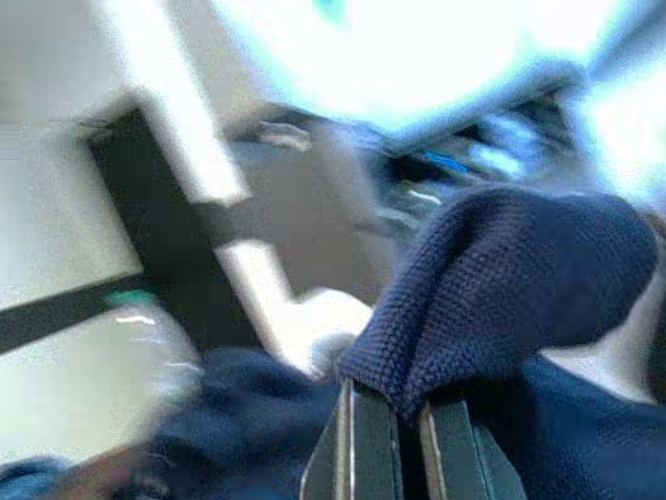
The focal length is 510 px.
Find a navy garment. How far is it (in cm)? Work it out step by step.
Location: (518, 272)
Opposite edges: (453, 203), (521, 360)
Size in pixels = √((521 - 453)² + (360 - 203)²) = 171 px
Physical size ≈ 3.1 cm
Distance from the camera = focal length · physical size / size in pixels = 510 · 3.1 / 171 = 9.2 cm
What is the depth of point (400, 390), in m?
0.081
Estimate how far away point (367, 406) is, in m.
0.081
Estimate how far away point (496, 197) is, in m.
0.096
